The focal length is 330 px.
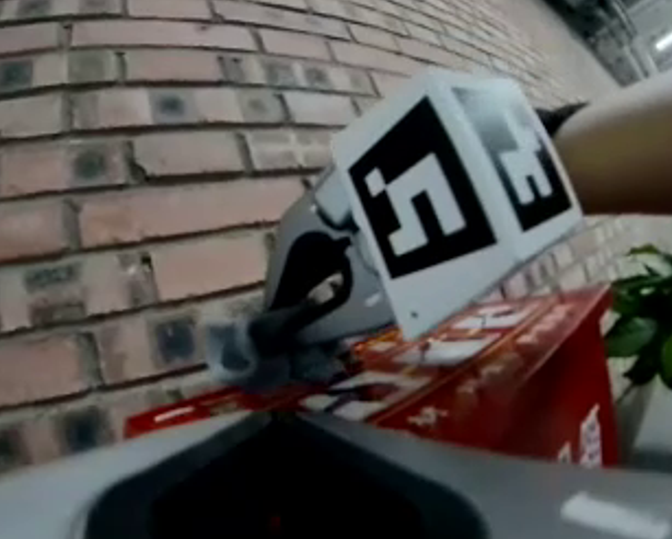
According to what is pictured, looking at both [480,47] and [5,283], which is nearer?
[5,283]

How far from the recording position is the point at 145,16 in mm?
303

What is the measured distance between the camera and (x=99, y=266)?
23.3 centimetres

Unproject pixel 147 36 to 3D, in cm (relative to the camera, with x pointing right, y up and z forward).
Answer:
(-21.2, 28.4, 29.9)

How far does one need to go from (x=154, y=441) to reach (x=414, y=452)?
2.60 inches

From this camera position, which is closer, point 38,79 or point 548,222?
point 548,222

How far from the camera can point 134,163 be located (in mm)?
267

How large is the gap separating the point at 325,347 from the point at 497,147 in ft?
0.604

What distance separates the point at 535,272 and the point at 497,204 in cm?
61.2

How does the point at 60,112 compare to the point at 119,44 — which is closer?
the point at 60,112

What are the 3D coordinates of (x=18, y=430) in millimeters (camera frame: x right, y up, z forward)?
(-238, -135, 170)

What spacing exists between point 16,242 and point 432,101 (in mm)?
312

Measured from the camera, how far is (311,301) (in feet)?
0.802

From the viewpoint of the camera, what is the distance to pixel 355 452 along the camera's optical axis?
8.1 cm

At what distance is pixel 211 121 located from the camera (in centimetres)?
32.0

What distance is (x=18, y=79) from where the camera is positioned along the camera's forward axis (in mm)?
208

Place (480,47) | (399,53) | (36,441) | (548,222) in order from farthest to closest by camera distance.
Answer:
1. (480,47)
2. (399,53)
3. (36,441)
4. (548,222)

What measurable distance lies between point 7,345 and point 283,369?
0.733 feet

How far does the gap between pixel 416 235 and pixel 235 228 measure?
0.230 metres

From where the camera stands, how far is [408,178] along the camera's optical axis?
0.385 feet

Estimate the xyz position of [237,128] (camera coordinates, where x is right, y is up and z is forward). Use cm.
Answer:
(-10.5, 15.8, 33.7)

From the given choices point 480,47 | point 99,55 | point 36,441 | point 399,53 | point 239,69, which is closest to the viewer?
point 36,441

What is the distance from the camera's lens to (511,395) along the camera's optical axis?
0.146 m
